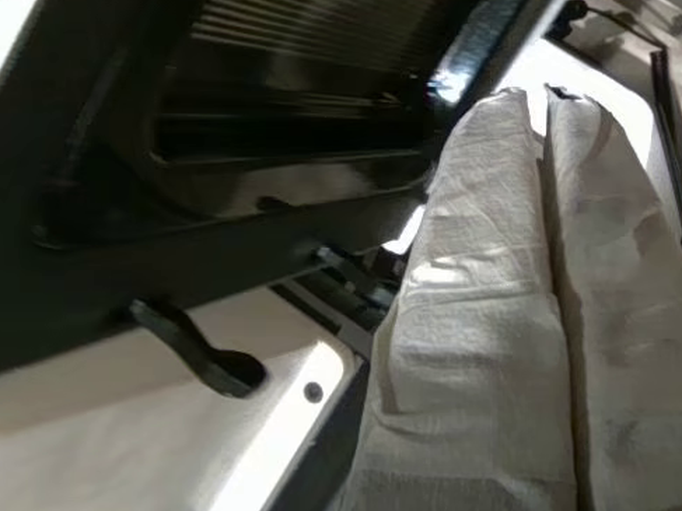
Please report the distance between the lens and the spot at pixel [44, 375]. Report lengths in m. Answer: roughly 0.281 m
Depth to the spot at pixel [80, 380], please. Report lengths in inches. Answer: roughly 11.5 in
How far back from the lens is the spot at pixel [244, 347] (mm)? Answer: roughly 392 mm
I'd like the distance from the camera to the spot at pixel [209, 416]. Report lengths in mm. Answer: roughly 375 mm
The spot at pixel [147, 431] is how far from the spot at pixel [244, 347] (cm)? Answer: roughly 6.9 cm
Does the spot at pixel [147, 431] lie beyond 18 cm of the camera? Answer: yep
